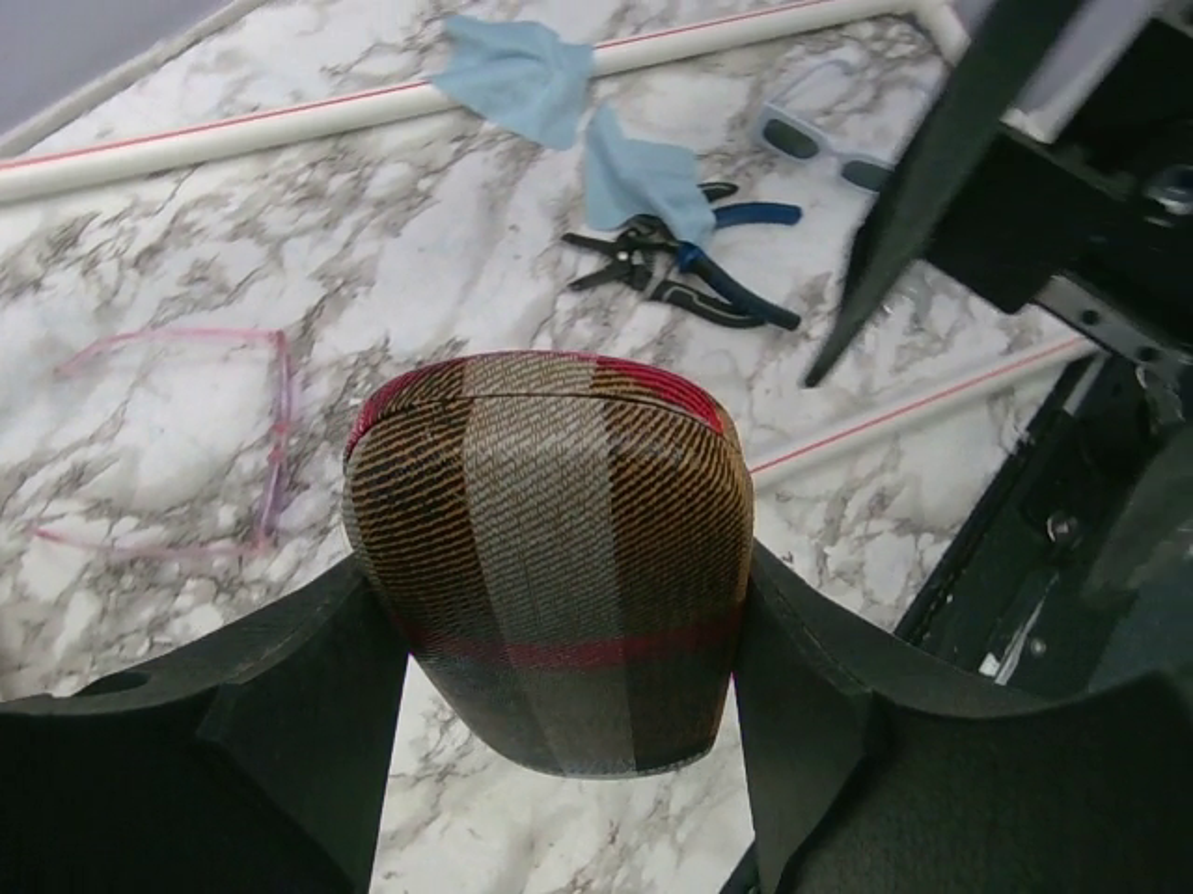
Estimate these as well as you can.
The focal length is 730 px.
(1) which one is more distant the brown plaid case seen at (548,507) or the light blue cloth seen at (630,176)
Answer in a sentence.
Solution: The light blue cloth sits farther back.
(2) Would you mind estimating how wide the brown plaid case seen at (548,507) is? Tell me briefly.
Solution: 2.3 in
(3) Camera distance of the white pipe seen at (43,176)? Answer in a sentence.
Solution: It's 19.7 in away.
